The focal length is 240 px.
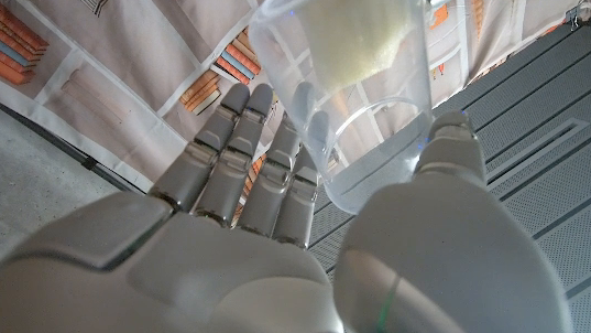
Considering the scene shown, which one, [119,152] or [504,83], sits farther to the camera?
[504,83]

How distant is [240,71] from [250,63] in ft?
0.106

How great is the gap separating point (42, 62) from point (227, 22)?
1.341ft

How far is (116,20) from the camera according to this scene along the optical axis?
506mm

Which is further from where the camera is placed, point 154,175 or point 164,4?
point 154,175

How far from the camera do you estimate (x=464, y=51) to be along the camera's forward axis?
2.748 feet

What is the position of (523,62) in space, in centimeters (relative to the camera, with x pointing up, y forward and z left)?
(65.5, 179.5, -154.7)

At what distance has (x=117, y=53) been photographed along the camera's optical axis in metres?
0.536

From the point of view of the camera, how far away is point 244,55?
2.071ft

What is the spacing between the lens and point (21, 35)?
0.467 m

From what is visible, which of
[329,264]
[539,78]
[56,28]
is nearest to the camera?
[56,28]

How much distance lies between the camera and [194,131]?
2.279ft

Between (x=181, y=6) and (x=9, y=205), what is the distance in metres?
0.530

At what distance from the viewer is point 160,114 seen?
0.636m

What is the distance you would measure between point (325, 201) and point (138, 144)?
1.315 meters

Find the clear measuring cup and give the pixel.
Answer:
(358, 85)

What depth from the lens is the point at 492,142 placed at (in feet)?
5.137

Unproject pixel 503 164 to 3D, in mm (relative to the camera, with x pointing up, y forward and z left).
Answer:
(7, 1471, -1171)
